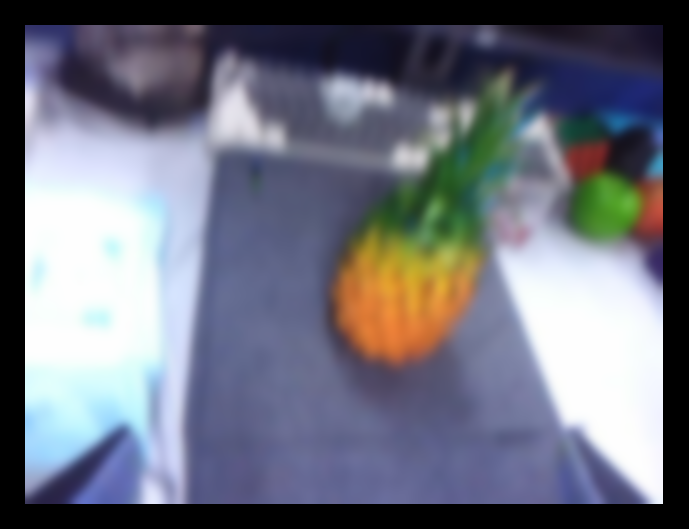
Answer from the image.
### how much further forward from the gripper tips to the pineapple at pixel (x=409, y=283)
Close to 23.7 cm.

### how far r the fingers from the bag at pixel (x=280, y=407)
Around 29.6 cm to the bag at pixel (x=280, y=407).

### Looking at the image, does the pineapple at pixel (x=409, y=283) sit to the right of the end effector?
Yes

